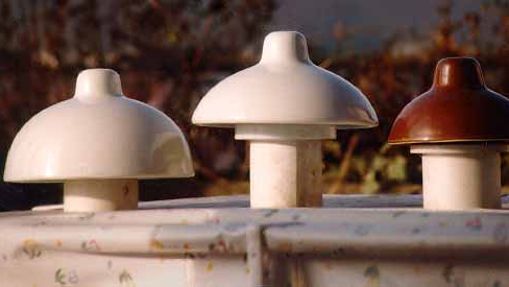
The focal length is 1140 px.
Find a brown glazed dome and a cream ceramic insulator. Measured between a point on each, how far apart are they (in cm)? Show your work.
Brown glazed dome: at (460, 110), depth ≈ 69.8 cm
Cream ceramic insulator: at (98, 146), depth ≈ 72.6 cm
Gap across the image ≈ 22.7 cm
Depth gap = 72.6 - 69.8 = 2.8 cm
Total distance = √(gap across the image² + depth gap²) = √(22.7² + 2.8²) = 22.9 cm
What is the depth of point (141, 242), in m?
0.67
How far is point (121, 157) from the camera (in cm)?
72.7
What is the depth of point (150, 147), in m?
0.73
